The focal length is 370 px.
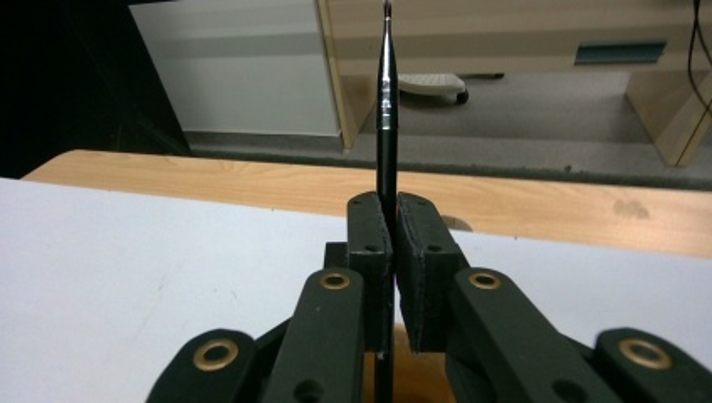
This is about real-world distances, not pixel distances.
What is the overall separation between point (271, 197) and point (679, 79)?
1385 mm

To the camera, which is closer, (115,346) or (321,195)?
(115,346)

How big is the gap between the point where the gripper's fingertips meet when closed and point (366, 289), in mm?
35

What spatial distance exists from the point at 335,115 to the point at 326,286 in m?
1.41

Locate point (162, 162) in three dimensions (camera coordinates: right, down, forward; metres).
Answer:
(-0.243, -0.051, 0.457)

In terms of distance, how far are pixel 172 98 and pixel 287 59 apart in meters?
0.62

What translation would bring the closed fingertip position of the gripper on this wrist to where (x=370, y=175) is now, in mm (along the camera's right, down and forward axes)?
(7, -36, 262)

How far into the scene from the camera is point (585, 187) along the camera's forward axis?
0.32m

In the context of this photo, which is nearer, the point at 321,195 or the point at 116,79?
the point at 321,195

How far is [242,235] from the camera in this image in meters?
0.30

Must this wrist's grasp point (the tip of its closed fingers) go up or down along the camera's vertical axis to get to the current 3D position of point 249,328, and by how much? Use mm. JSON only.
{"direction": "down", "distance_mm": 73}

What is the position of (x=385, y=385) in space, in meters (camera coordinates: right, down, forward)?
(0.008, 0.049, 0.098)

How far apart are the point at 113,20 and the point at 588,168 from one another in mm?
1629

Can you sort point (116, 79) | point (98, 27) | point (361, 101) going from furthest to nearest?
point (361, 101) > point (116, 79) > point (98, 27)

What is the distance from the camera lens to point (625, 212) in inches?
11.45

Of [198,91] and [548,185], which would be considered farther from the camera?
[198,91]

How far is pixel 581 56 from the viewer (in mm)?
1060

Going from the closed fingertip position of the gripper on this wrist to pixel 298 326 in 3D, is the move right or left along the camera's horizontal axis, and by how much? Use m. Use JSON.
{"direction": "left", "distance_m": 0.018}

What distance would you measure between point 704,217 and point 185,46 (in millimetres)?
1590

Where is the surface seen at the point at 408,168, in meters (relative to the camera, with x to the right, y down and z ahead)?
(0.201, -0.125, 1.351)

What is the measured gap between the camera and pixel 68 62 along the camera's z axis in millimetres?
1188

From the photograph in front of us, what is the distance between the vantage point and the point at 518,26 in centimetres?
106.6

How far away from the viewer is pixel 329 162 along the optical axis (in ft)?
4.80

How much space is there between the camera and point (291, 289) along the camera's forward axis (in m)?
0.26

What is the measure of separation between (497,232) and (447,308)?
0.770ft

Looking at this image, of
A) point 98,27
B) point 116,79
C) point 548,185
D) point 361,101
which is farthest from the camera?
point 361,101

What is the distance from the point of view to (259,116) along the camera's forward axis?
60.26 inches
